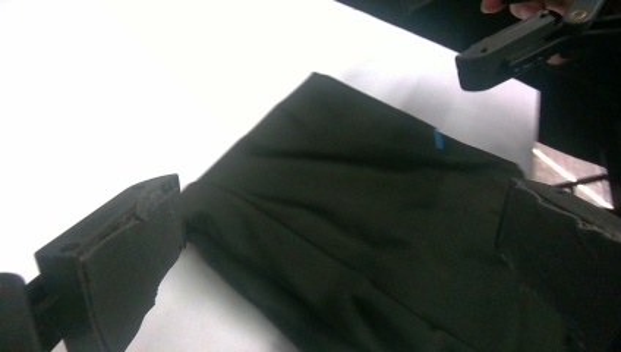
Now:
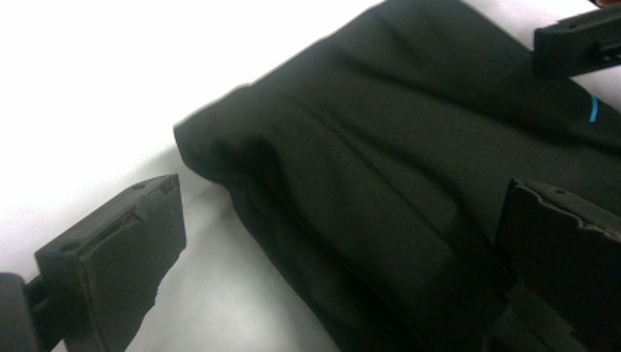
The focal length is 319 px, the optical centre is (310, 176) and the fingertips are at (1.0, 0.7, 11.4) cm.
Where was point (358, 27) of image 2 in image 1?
[267, 122]
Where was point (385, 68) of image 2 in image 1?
[289, 147]
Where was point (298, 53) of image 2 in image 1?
[224, 153]
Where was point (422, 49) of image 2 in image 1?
[315, 124]
